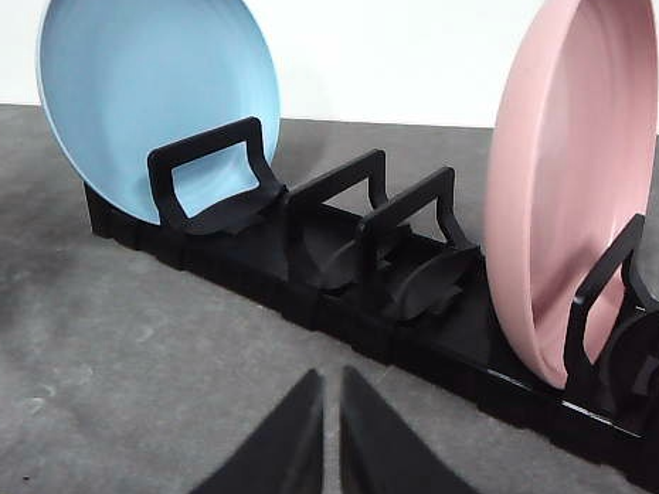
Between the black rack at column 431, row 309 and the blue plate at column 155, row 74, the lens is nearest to the black rack.
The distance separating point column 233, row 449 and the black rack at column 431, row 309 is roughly 5.6 in.
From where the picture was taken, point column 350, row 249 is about 15.9 in away.
